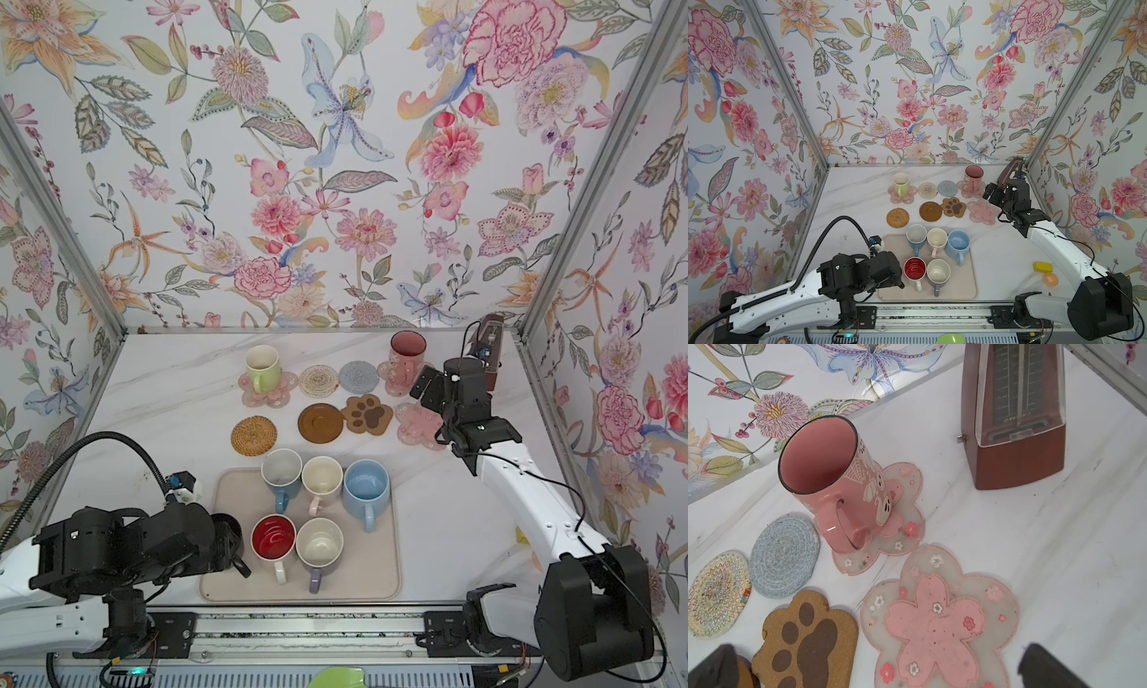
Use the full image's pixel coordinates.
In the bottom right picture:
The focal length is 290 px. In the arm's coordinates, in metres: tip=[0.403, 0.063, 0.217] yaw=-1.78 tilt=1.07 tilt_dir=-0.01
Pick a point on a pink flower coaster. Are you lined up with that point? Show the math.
Pink flower coaster: pixel (939, 636)
Where the gripper would land if lowered vertically: (952, 679)
Error right in the image ≈ -0.007 m
Error up in the image ≈ 0.034 m
Image right, in the arm's axes = (cos(yaw), sin(yaw)) = (cos(-1.78), sin(-1.78)) = (-0.208, -0.978)
Image up, in the arm's axes = (-sin(yaw), cos(yaw)) = (0.978, -0.208)
Move = error right * image right + error up * image up = -0.007 * (-0.208, -0.978) + 0.034 * (0.978, -0.208) = (0.035, 0.000) m
Target = tip + move = (0.403, 0.063) + (0.035, 0.000) = (0.438, 0.063) m
Distance to move = sqrt(0.035^2 + 0.000^2) = 0.035 m
Lined up (within 0.02 m)? 0.035 >= 0.02, so no
